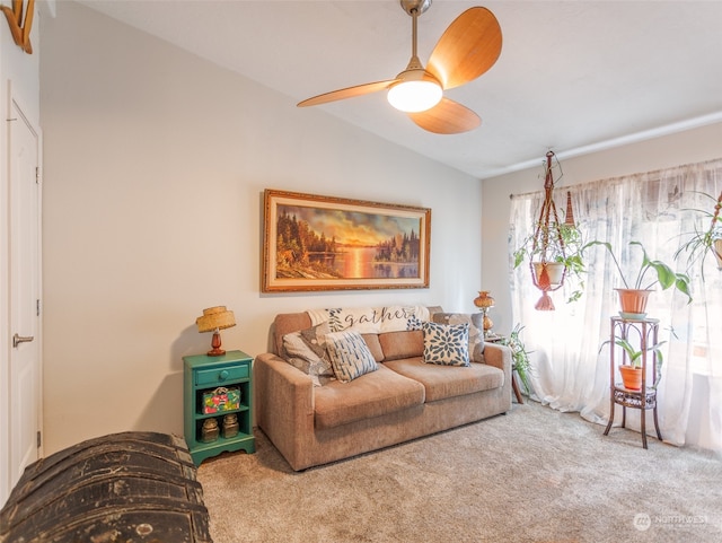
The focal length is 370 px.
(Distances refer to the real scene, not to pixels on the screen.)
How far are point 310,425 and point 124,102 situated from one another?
2.58 meters

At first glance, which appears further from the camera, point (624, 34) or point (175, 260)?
point (175, 260)

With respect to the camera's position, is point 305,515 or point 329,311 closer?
point 305,515

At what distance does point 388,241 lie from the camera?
12.6ft

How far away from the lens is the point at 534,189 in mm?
3980

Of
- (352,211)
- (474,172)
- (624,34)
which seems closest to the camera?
(624,34)

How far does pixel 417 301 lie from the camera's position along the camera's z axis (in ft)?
13.5

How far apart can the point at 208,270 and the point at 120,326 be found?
0.71 metres

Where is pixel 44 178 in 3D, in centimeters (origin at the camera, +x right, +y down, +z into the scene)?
(-203, -59, 237)

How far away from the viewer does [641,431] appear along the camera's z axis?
2904 millimetres

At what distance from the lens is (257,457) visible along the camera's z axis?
2.63 m

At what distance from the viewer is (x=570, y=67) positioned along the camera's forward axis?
2.28 m

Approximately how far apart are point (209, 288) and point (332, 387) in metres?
1.25

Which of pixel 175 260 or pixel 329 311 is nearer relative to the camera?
pixel 175 260

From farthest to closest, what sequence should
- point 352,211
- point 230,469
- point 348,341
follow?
point 352,211 → point 348,341 → point 230,469

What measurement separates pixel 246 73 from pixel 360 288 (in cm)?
211

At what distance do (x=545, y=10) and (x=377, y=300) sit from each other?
2.65 metres

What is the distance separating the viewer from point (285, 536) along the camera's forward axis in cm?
187

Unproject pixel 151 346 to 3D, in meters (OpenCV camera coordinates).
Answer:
(-1.54, 0.55, 2.73)

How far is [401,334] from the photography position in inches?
142

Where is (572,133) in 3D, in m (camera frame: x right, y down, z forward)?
(1.79, -1.16, 3.13)

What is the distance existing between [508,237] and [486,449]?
2353 mm

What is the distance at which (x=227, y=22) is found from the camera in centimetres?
240
